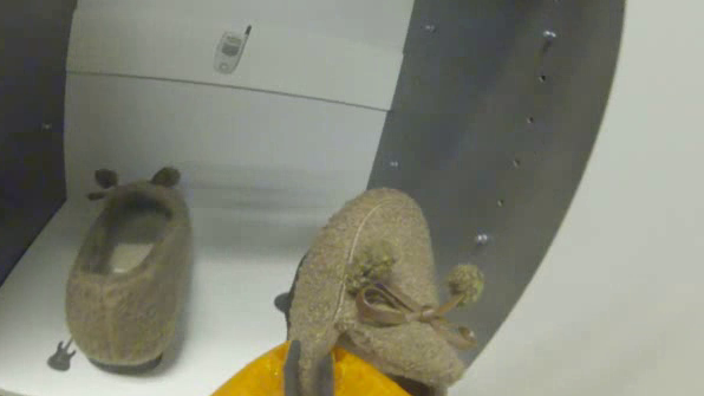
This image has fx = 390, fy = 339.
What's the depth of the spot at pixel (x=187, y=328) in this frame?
Approximately 0.219 m.
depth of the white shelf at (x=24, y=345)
Around 0.147 m.
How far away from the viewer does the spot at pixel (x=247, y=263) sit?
The camera is 0.313 m from the spot at pixel (x=247, y=263).
